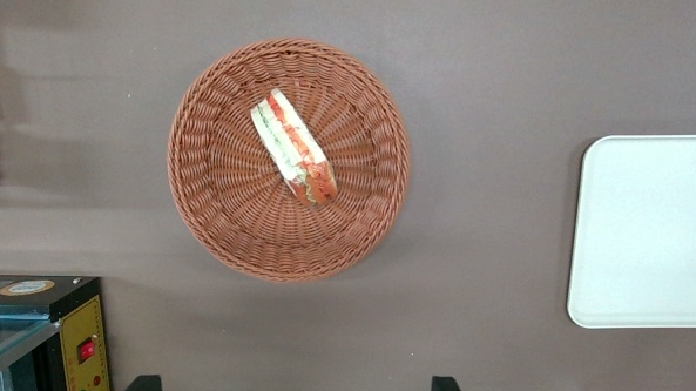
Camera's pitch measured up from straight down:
7°
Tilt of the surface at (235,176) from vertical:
88°
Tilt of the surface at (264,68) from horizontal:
58°
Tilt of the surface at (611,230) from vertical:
90°
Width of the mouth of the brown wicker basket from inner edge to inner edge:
27 centimeters
